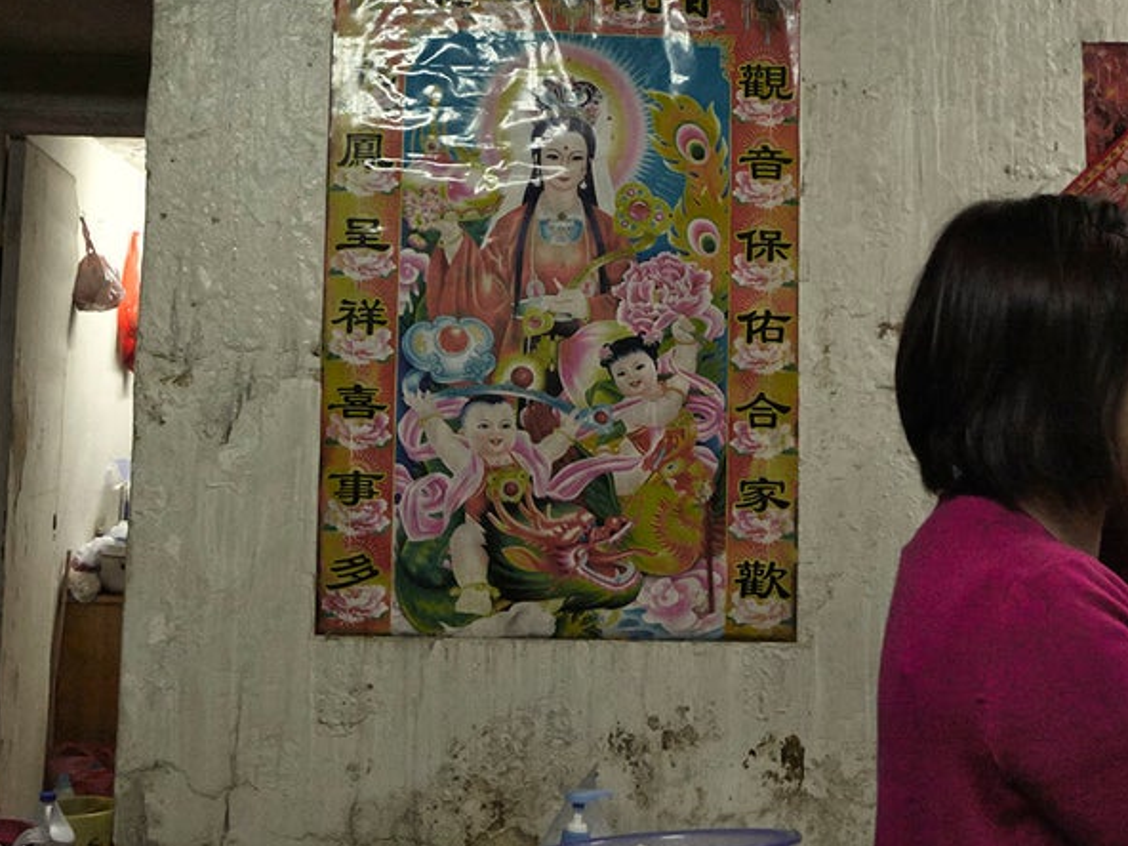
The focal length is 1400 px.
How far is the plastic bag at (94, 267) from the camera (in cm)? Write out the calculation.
Opposite edges: (85, 217), (75, 310)
Real span ≈ 37.9 cm
Span in pixels = √((85 − 75)² + (310 − 217)²) = 94 px
Distance from the camera = focal length × real span / span in pixels = 1400 × 37.9 / 94 = 564.5 cm
